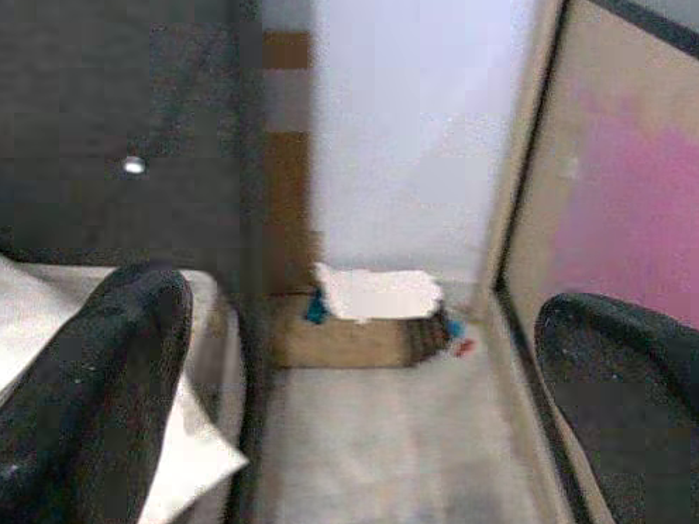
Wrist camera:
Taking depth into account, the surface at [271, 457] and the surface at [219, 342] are 34.2 centimetres apart.
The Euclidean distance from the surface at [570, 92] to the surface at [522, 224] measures 26.9 centimetres.
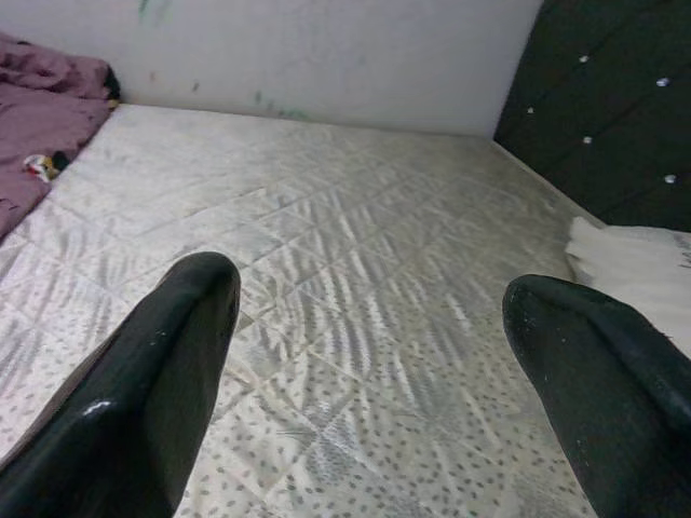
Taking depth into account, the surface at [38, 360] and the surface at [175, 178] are 49.9 centimetres apart.
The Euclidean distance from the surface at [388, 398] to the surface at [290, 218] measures 43.9 centimetres.
